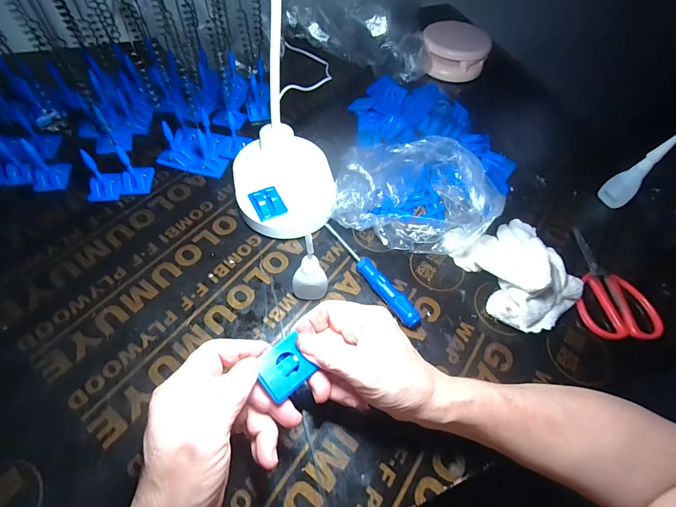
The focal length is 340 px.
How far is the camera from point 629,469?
0.817 feet

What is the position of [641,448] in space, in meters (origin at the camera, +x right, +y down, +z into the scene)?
(0.223, 0.143, 0.246)

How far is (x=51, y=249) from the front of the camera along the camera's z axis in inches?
14.72

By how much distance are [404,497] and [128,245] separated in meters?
0.375

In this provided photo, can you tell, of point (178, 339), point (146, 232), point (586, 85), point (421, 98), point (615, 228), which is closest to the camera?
point (178, 339)

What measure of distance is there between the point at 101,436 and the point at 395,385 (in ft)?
0.808

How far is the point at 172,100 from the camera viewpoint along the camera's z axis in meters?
0.513

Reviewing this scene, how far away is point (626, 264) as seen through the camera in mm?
409

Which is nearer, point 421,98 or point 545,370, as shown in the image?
point 545,370

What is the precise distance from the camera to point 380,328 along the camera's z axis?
0.868 ft

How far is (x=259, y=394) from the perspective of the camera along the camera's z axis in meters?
0.244

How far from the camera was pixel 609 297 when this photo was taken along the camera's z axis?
0.379 meters

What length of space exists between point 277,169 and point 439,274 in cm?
23.8

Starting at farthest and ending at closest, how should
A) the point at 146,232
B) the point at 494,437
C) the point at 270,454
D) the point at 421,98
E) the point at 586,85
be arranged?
the point at 586,85 > the point at 421,98 > the point at 146,232 > the point at 494,437 > the point at 270,454

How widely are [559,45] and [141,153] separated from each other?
79.7 centimetres

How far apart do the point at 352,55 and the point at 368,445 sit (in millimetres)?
630

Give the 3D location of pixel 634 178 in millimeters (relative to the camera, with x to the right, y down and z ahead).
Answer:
(375, -95, 424)

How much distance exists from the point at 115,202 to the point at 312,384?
343 mm

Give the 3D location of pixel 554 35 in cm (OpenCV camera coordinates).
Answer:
(44.1, -44.6, 68.5)

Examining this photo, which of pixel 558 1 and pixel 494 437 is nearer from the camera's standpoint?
pixel 494 437

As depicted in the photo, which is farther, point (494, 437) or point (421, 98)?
point (421, 98)

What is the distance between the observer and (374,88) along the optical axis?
570 millimetres

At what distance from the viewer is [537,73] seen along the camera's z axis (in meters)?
0.742
